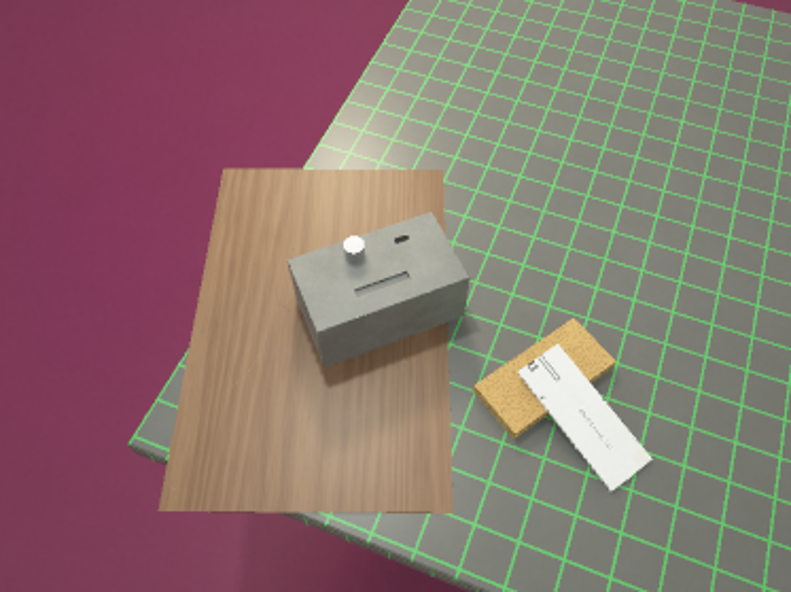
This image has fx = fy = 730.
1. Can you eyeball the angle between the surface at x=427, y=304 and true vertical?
1°
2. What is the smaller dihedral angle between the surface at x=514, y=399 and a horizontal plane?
0°
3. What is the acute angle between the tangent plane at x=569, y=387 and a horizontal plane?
9°
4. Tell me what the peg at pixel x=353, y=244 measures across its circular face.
0.021 m
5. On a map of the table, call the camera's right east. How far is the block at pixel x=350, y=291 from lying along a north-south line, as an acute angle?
69°
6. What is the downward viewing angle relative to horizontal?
57°
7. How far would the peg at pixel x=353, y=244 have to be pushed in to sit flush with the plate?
0.018 m
